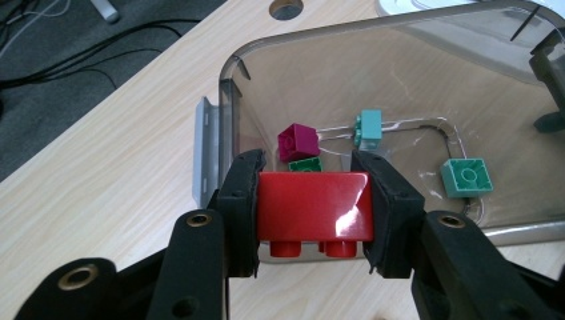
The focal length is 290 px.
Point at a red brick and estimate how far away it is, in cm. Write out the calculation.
Pixel: (313, 203)
Edge pixels: (315, 172), (315, 242)
Size in the image = 242 − 172 = 70 px
Actual size ≈ 2.1 cm
Distance = focal length × actual size ÷ size in the image = 290 × 2.1 ÷ 70 = 8.7 cm
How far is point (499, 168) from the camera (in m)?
0.286
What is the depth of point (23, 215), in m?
0.344
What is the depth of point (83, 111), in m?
1.188
